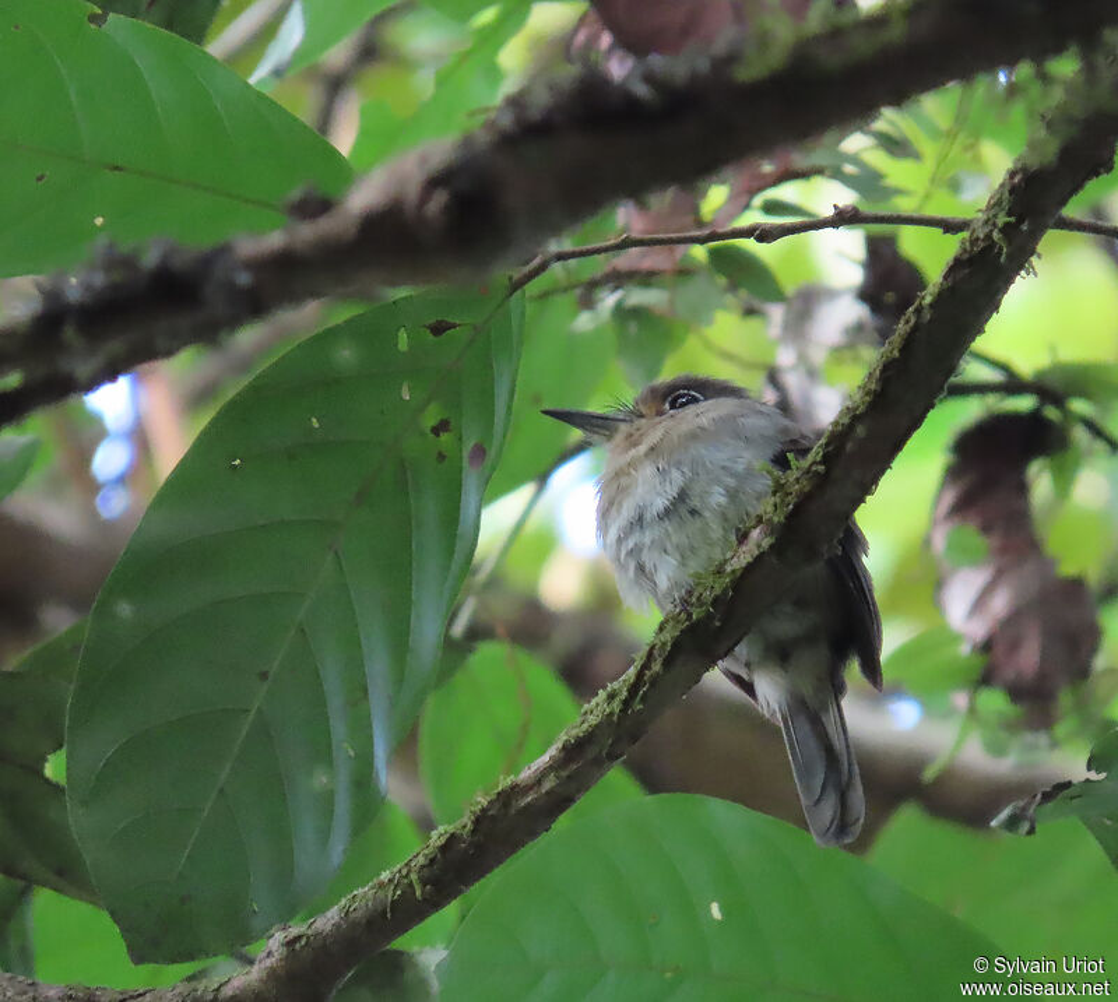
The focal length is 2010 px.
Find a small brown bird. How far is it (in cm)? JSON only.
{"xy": [699, 523], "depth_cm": 56.0}
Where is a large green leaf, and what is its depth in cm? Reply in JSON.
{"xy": [285, 623], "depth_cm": 43.4}
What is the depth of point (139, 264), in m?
0.294
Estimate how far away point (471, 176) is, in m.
0.288
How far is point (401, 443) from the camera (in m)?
0.437
